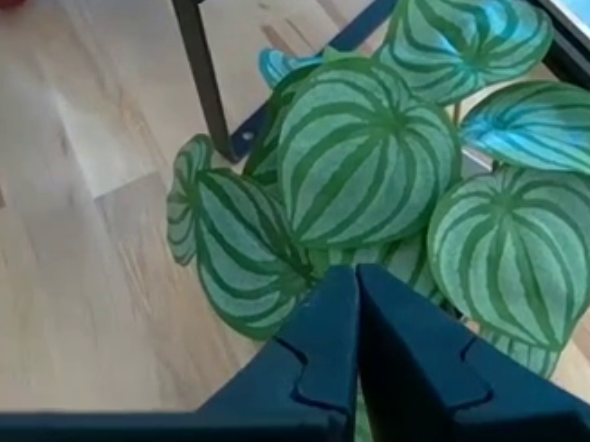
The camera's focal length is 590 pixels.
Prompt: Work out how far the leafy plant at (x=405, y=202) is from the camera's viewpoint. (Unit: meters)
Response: 0.175 metres

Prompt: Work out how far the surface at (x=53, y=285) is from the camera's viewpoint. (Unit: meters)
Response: 0.303 metres

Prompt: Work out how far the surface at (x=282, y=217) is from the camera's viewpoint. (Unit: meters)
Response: 0.207 metres

